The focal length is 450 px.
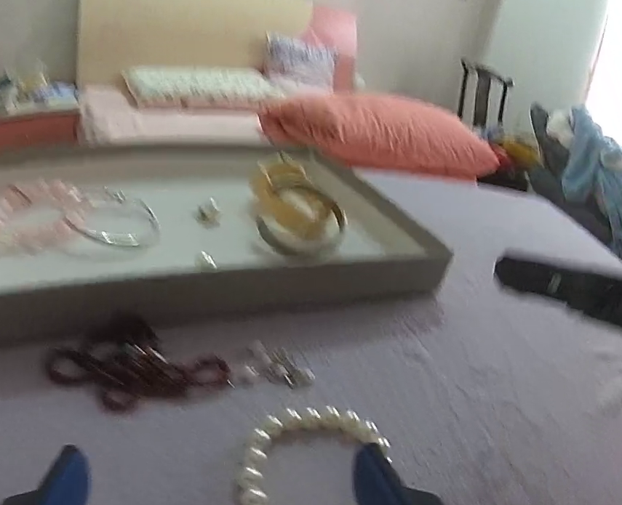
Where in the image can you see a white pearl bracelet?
[308, 492]

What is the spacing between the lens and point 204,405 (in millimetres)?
180

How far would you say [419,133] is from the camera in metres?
1.37

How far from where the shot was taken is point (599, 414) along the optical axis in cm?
25.2

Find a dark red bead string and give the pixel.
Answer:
[123, 368]

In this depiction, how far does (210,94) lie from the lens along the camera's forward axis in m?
1.73

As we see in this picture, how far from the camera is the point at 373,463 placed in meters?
0.10

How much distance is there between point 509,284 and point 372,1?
2.70 m

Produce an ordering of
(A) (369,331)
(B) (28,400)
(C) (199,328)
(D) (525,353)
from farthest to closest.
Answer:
1. (D) (525,353)
2. (A) (369,331)
3. (C) (199,328)
4. (B) (28,400)

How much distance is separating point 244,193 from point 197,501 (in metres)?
0.28

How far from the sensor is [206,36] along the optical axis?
1990 millimetres

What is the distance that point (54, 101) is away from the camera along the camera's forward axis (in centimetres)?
158.9

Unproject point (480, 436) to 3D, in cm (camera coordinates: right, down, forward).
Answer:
(9.2, 9.0, 20.8)

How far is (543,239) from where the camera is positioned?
528 mm

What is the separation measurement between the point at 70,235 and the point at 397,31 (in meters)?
2.81

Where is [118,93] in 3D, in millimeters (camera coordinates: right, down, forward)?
(-806, -747, 1783)

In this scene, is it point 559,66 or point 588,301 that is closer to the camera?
point 588,301

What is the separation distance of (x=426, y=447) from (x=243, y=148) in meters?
0.31

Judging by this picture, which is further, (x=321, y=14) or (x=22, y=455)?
(x=321, y=14)
